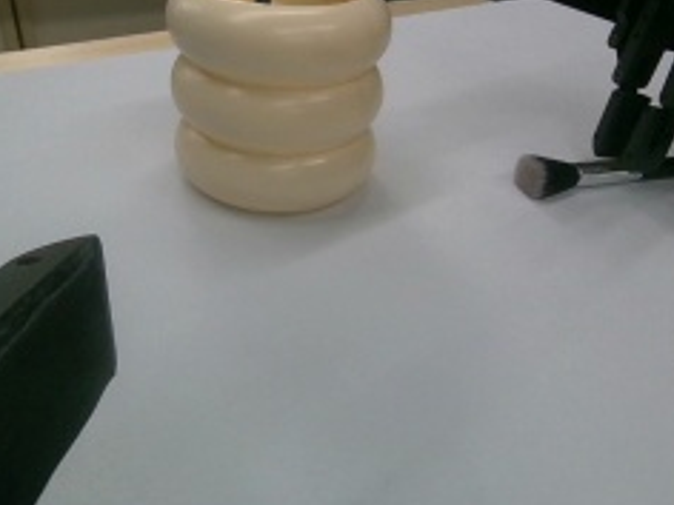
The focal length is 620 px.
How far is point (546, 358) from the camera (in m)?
0.237
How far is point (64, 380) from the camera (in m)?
0.074
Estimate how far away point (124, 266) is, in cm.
26.2
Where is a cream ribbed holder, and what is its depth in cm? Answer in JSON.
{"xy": [275, 69], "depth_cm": 25.5}
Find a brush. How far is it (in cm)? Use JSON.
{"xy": [546, 178], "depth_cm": 32.9}
